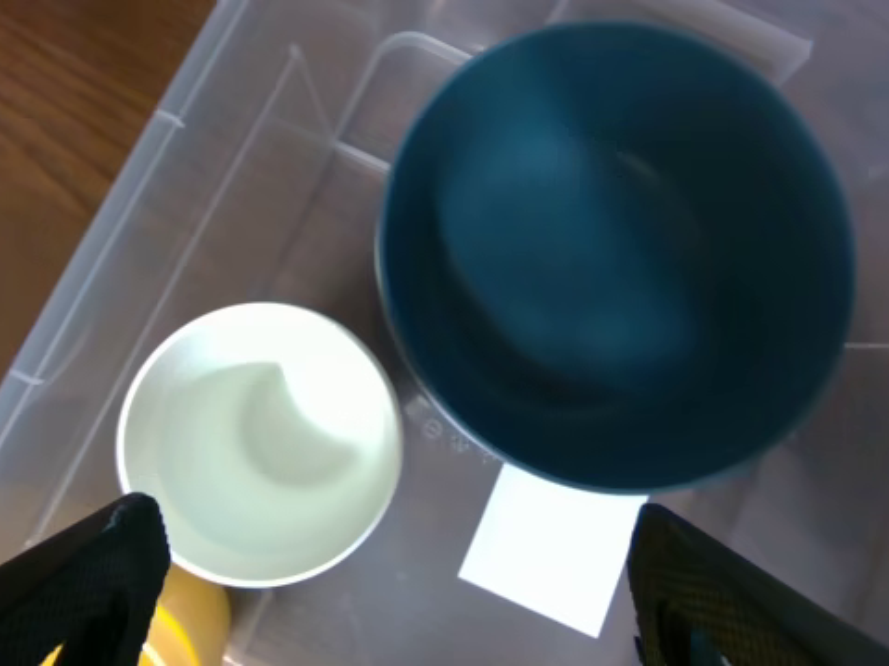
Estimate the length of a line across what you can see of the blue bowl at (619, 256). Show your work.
Real size ≈ 16.5 cm
Edges: (386, 205), (851, 311)
Size in pixels = √((851 − 386)² + (311 − 205)²) = 477 px
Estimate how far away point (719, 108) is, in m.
0.226
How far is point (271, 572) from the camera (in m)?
0.164
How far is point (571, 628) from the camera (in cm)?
28.2
